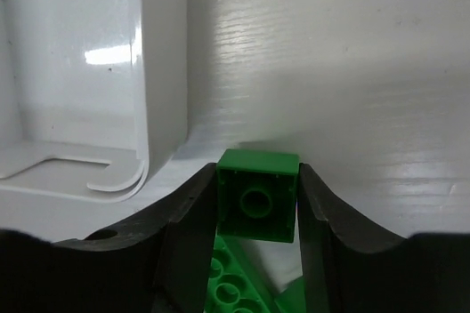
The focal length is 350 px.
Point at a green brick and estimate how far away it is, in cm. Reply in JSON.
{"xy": [256, 180], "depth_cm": 14.0}
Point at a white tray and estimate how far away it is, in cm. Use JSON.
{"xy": [82, 26], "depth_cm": 14.7}
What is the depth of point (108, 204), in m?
0.174
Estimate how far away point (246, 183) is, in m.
0.141
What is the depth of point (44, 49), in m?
0.151
